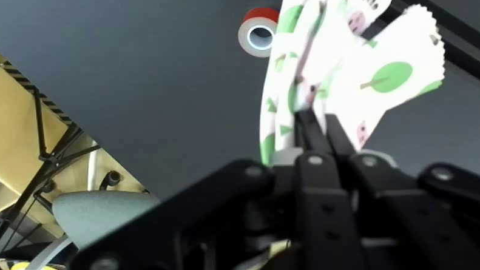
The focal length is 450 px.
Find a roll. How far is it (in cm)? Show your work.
Pixel: (261, 19)
Opposite edges: (251, 54), (262, 7)
Apparent size = √((262 - 251)² + (54 - 7)²) = 48 px
Actual size ≈ 5.5 cm
Distance from the camera = focal length × actual size / apparent size = 450 × 5.5 / 48 = 51.6 cm
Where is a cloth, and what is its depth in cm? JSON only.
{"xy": [347, 76], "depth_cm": 17.0}
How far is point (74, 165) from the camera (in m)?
1.892
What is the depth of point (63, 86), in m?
0.636
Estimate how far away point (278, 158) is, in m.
0.147
